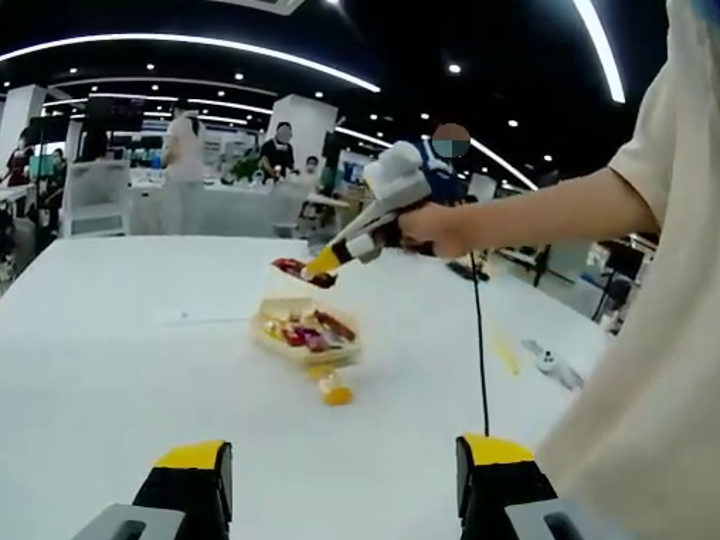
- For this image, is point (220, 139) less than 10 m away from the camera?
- yes
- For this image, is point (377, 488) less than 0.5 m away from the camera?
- yes
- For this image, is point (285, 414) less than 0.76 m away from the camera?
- yes
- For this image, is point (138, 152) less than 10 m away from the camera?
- yes
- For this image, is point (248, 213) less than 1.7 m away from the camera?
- no
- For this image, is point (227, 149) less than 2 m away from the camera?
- no
